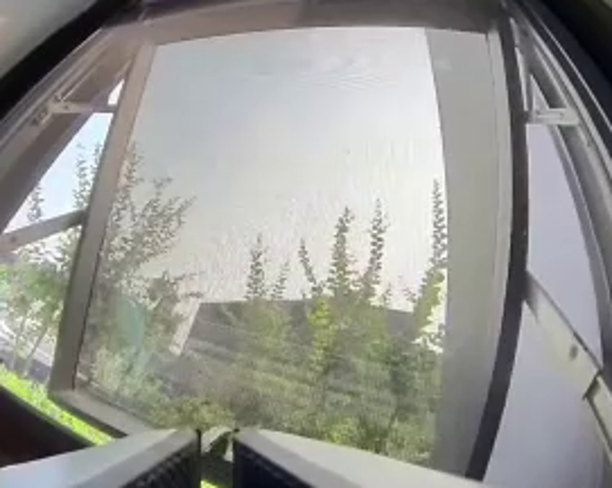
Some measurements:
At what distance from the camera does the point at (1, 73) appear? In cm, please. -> Roughly 34.0 centimetres.
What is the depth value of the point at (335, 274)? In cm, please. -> Roughly 49.6 centimetres.
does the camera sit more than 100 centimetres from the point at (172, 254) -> No.
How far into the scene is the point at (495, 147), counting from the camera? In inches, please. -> Roughly 19.7 inches.
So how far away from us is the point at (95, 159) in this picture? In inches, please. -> Roughly 21.4 inches.
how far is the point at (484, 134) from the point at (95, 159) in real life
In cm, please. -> Roughly 65.6 centimetres.
